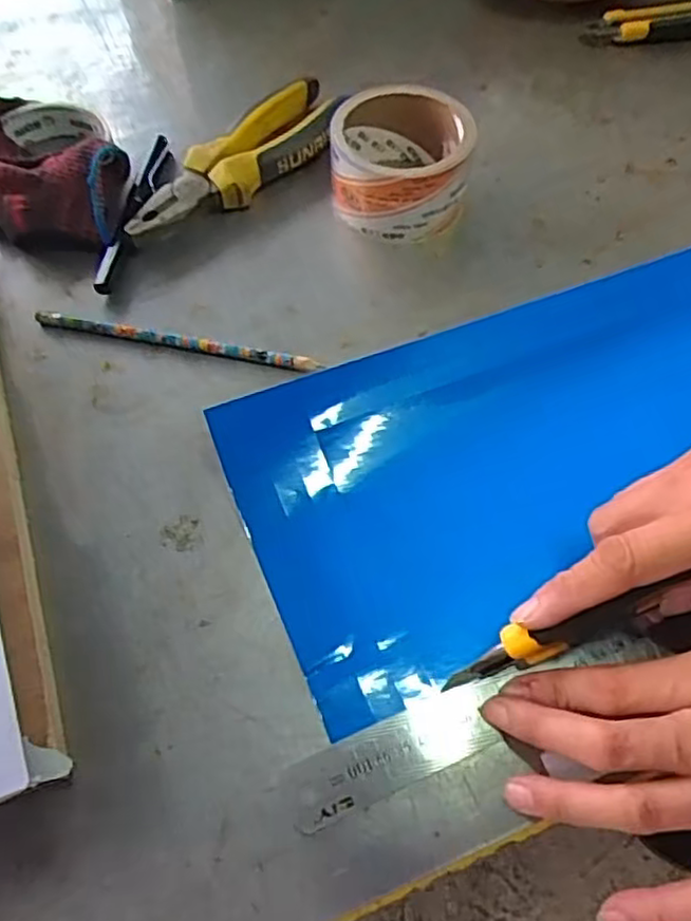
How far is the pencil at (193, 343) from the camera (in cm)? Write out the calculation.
Edges: (34, 317), (322, 368)
Actual span across the line of sight ≈ 17.1 cm
Span in the image = √((322 − 34)² + (368 − 317)²) = 292 px
Focal length ≈ 710 px
Distance from the camera = focal length × actual span / span in the image = 710 × 17.1 / 292 = 41.6 cm
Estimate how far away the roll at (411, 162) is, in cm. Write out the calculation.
Edges: (406, 85), (406, 241)
Actual span across the line of sight ≈ 10.1 cm
Span in the image = 241 − 85 = 156 px
Distance from the camera = focal length × actual span / span in the image = 710 × 10.1 / 156 = 46.0 cm
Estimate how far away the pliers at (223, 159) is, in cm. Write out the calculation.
Edges: (130, 237), (340, 98)
Actual span across the line of sight ≈ 16.9 cm
Span in the image = √((340 − 130)² + (237 − 98)²) = 252 px
Distance from the camera = focal length × actual span / span in the image = 710 × 16.9 / 252 = 47.6 cm
